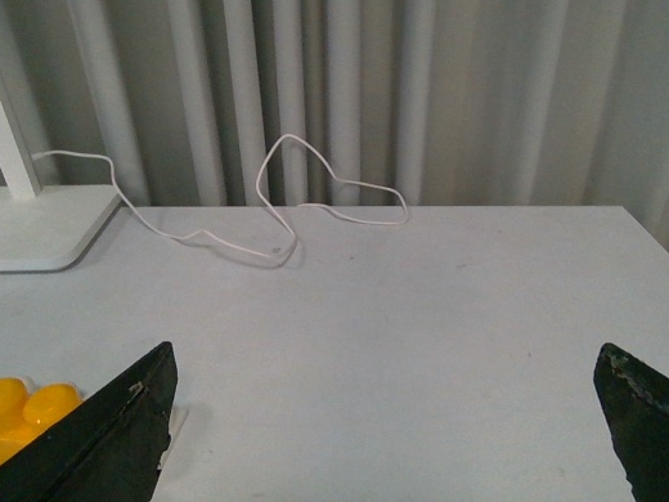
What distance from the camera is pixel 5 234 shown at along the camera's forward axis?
0.497 metres

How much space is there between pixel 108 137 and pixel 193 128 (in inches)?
3.79

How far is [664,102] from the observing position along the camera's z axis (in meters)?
0.532

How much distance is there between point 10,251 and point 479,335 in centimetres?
42.4

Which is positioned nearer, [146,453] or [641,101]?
[146,453]

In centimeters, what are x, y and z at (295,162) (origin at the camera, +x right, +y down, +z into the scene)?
(-4.3, -9.7, 56.2)

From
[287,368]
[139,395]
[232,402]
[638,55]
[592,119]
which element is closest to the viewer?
[139,395]

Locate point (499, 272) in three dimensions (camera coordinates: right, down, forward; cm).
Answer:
(14.9, 1.9, 46.4)

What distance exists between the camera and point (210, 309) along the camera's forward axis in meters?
0.425

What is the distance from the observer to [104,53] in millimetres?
519

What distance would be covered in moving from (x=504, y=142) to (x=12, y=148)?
53.4 cm

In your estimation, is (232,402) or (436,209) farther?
(436,209)

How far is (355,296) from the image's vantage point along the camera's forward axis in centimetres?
43.7

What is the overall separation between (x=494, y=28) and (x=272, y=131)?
0.851 feet

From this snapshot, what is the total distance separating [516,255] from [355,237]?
15.6 centimetres

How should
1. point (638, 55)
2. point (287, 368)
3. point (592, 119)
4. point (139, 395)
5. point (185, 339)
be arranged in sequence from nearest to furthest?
1. point (139, 395)
2. point (287, 368)
3. point (185, 339)
4. point (638, 55)
5. point (592, 119)

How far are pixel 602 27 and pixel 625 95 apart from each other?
0.083 metres

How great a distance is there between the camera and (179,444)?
315 millimetres

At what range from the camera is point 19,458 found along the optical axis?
69 mm

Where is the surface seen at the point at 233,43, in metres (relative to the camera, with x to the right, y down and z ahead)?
(-0.101, -0.208, 0.505)

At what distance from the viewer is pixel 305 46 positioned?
0.519 metres

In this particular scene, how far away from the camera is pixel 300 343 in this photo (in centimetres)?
39.0
